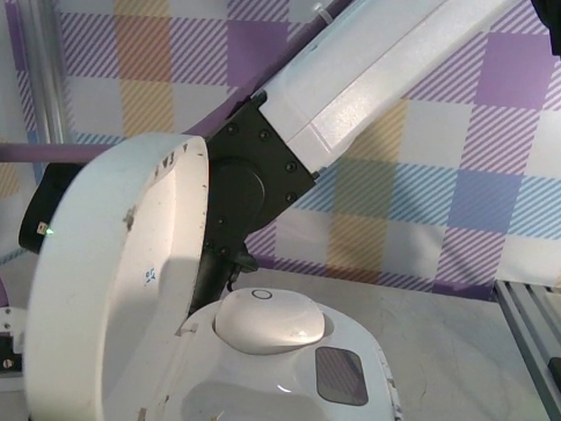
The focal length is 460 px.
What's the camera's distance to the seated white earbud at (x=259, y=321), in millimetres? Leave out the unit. 87
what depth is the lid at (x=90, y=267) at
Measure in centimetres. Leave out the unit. 7.1
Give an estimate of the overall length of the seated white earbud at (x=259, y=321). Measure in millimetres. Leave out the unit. 21
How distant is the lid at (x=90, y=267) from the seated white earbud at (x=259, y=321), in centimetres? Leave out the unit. 3.2
